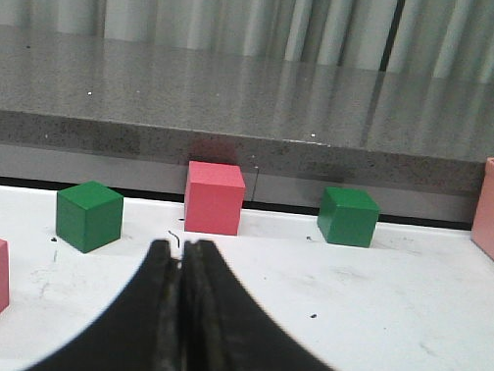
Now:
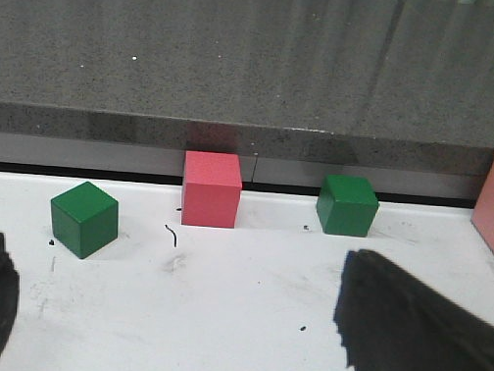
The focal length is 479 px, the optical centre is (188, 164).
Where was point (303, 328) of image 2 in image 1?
[313, 316]
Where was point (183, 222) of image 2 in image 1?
[186, 228]
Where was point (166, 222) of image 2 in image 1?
[168, 228]
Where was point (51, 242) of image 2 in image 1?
[53, 239]
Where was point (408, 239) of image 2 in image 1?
[411, 251]
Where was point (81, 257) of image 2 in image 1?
[84, 251]
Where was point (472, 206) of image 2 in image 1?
[471, 227]
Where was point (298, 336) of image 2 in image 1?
[308, 322]
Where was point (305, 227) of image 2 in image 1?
[308, 237]
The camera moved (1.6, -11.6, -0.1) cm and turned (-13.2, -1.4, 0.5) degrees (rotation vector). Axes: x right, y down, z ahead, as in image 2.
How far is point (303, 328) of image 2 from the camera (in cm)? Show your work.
Match in image 1: (313, 316)
Lens distortion: small
Corrected for the turn = (313, 316) rotated by (13.2, 1.4, -0.5) degrees = (321, 200)
Shift in y = 200 − 328 = -128 px
Pixels from centre = 200 − 164 = 36 px
Depth = (focal length × move down − pixels from centre × move ahead) ÷ shift = (479 × (-11.6) − 36 × (-0.1)) ÷ (-128) = (-5556.4 − (-3.6)) ÷ (-128) = -5552.8 ÷ (-128) = 43.4 cm
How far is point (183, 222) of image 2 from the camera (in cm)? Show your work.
Match in image 1: (186, 228)
Lens distortion: small
Corrected for the turn = (186, 228) rotated by (13.2, 1.4, -0.5) degrees = (198, 117)
Shift in y = 117 − 222 = -105 px
Pixels from centre = 117 − 164 = -47 px
Depth = (focal length × move down − pixels from centre × move ahead) ÷ shift = (479 × (-11.6) − (-47) × (-0.1)) ÷ (-105) = (-5556.4 − 4.7) ÷ (-105) = -5561.1 ÷ (-105) = 53.0 cm
